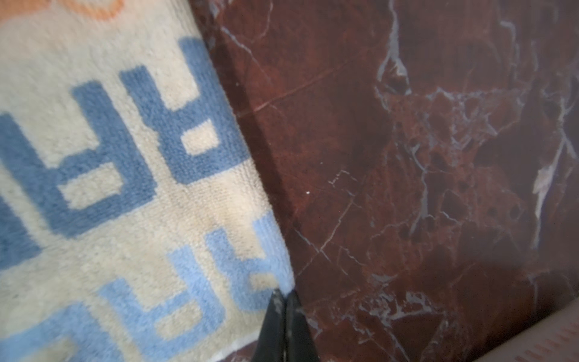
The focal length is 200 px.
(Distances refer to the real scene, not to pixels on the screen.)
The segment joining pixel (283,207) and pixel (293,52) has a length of 0.07 meters.
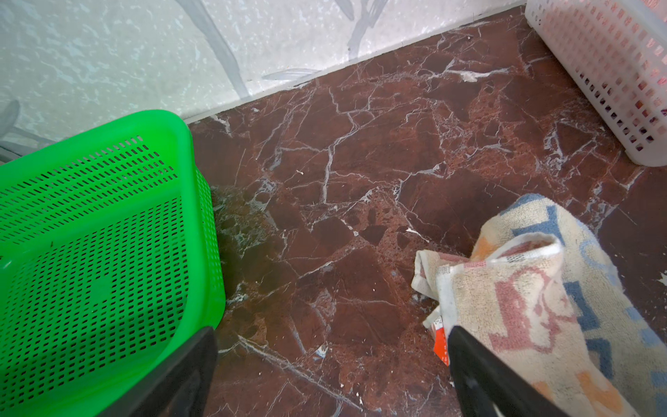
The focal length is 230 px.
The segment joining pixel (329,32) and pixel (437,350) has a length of 0.43 meters.
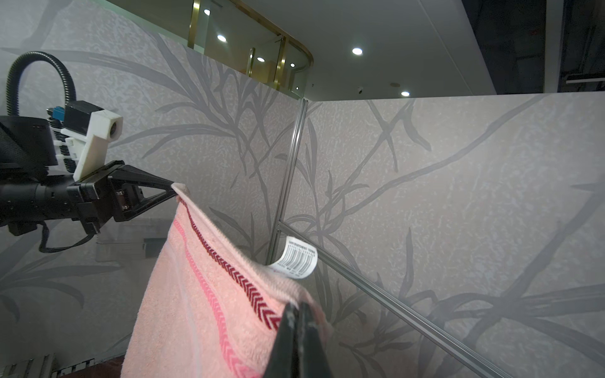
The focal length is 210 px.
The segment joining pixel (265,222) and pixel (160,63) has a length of 0.68 meters.
